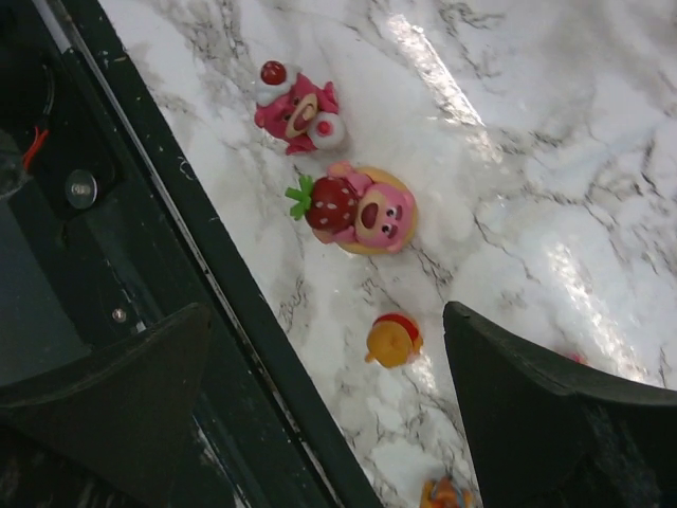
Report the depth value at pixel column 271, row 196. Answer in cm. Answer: 28.3cm.
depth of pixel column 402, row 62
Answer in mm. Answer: 251mm.
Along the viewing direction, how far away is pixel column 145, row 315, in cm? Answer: 31.7cm.
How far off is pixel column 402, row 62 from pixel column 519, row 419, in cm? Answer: 22.5cm.
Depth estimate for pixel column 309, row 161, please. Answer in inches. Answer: 10.7in.
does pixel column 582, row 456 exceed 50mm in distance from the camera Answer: Yes.
